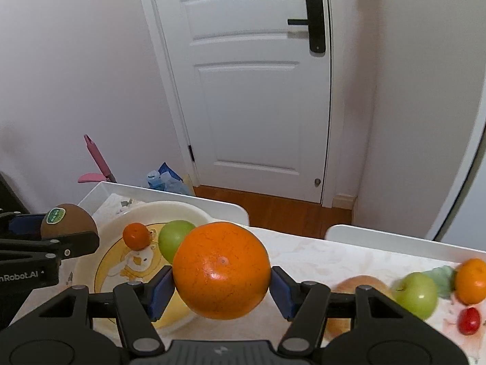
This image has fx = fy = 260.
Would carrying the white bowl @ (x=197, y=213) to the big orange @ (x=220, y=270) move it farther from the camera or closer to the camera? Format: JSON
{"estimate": "closer"}
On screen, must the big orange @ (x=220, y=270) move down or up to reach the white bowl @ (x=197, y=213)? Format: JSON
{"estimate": "up"}
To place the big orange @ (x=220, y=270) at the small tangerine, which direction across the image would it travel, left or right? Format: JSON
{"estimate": "left"}
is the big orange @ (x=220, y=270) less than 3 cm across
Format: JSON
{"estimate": false}
